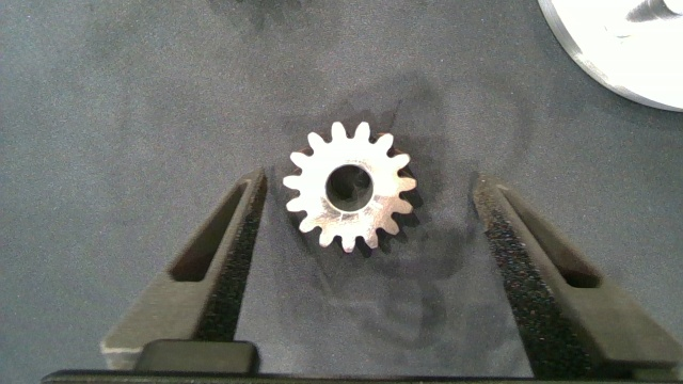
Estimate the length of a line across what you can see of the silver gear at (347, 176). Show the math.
Real size ≈ 3.5 cm
Edge pixels: (340, 123), (357, 236)
Size in pixels = sqrt((357 - 340)^2 + (236 - 123)^2) = 114 px
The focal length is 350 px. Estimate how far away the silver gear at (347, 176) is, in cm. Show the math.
Depth = focal length * real size / size in pixels = 350 * 3.5 / 114 = 10.7 cm
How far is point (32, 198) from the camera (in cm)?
13.7
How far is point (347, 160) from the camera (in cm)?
10.5
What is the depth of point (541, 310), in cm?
8.0
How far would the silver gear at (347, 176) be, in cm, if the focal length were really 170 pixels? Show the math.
Depth = focal length * real size / size in pixels = 170 * 3.5 / 114 = 5.2 cm
